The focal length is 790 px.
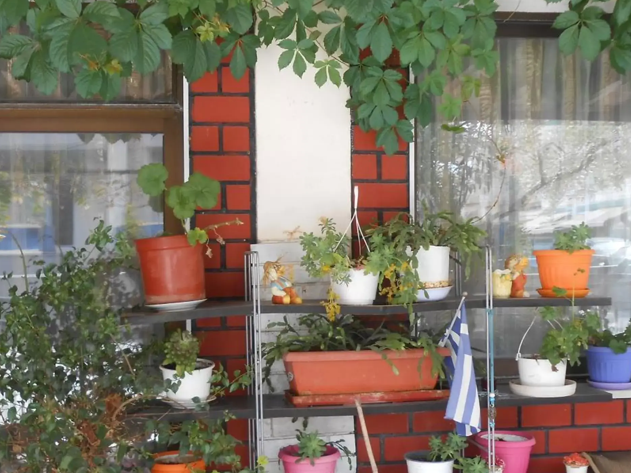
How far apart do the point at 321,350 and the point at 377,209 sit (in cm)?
57

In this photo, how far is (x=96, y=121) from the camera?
2.77 m

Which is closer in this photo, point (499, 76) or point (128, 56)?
point (128, 56)

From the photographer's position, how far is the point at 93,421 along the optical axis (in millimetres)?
2256

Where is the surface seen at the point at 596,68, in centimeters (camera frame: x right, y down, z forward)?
(105, -63, 309)

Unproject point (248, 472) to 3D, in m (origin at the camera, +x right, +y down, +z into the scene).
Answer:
(-0.20, 0.69, 2.26)

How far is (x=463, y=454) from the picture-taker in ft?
9.17

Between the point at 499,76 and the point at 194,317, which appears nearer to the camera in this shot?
the point at 194,317

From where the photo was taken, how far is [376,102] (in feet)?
8.62

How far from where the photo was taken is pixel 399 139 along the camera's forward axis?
2777mm

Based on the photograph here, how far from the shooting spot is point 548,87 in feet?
10.0

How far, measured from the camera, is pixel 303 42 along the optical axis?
251cm

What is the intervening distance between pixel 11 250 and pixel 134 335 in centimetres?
53

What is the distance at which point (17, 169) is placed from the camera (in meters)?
2.74

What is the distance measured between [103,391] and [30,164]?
3.00 ft

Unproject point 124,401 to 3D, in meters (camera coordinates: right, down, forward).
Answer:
(-0.56, 0.48, 2.27)

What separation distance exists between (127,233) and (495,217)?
135cm

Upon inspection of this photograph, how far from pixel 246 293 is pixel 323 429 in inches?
21.7

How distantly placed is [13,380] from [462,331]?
137 cm

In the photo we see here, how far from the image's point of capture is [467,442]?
2.75 metres
